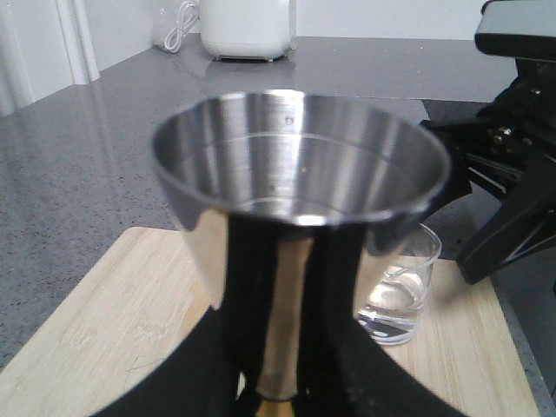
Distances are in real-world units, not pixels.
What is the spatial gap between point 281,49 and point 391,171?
37.02 inches

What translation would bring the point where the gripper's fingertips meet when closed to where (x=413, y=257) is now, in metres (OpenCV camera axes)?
(0.081, 0.007, 0.141)

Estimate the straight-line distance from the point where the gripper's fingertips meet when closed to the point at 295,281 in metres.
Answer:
0.061

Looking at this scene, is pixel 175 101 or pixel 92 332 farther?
pixel 175 101

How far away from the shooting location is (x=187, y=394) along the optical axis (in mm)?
63

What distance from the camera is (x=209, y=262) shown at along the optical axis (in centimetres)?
6.7

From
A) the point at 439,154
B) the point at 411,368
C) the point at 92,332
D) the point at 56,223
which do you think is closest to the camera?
the point at 439,154

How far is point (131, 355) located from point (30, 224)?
21.5cm

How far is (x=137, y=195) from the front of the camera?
44.3 centimetres

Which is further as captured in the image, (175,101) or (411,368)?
(175,101)

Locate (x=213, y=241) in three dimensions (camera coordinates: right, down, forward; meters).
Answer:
(-0.009, 0.007, 0.062)

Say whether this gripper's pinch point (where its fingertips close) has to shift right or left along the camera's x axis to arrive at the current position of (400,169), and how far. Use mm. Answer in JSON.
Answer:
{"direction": "right", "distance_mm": 28}

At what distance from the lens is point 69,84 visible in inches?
31.34

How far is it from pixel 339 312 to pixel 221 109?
56 millimetres

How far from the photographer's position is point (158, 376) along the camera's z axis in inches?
2.55

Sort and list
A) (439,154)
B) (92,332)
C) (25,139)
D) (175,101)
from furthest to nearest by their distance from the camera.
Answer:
(175,101) > (25,139) > (92,332) > (439,154)

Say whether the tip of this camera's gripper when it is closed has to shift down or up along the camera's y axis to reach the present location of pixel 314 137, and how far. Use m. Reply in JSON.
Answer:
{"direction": "up", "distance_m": 0.047}

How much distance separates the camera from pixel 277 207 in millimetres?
117

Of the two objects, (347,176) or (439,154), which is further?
(347,176)

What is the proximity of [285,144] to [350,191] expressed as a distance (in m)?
0.021

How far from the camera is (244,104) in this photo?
0.345 ft

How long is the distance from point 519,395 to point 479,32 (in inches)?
7.68

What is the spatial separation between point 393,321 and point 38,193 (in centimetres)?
37.4

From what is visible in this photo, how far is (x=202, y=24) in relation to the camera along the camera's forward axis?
0.993 metres

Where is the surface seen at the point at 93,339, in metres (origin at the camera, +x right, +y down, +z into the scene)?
(-0.109, 0.087, 0.255)

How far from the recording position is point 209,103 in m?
0.098

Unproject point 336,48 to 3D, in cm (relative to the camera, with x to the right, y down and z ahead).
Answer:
(15.3, -37.6, 113.0)
